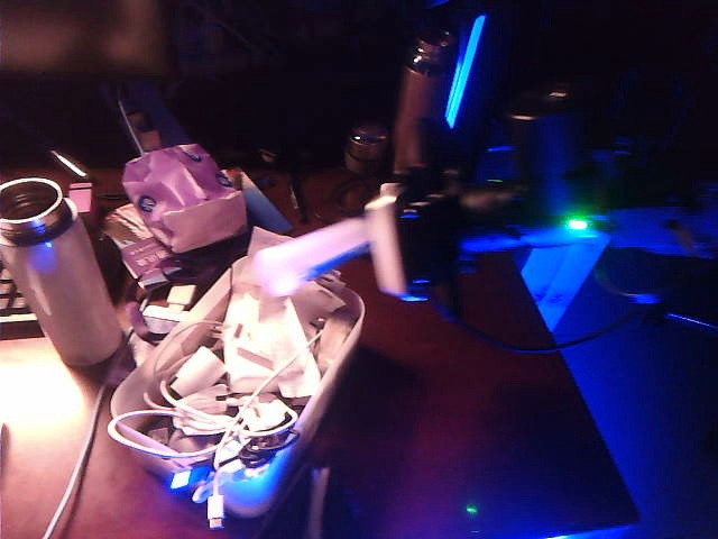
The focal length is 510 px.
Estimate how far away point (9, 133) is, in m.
0.739
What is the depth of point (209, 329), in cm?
50.4
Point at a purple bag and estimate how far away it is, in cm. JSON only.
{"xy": [193, 208], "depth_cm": 59.2}
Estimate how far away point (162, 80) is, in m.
0.667
